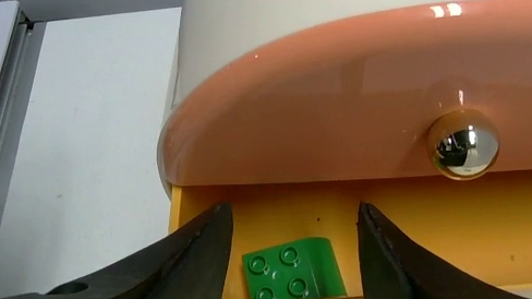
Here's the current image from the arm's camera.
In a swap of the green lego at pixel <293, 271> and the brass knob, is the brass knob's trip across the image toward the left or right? left
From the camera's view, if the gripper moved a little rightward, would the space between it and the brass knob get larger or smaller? smaller
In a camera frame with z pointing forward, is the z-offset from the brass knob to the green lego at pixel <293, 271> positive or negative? positive
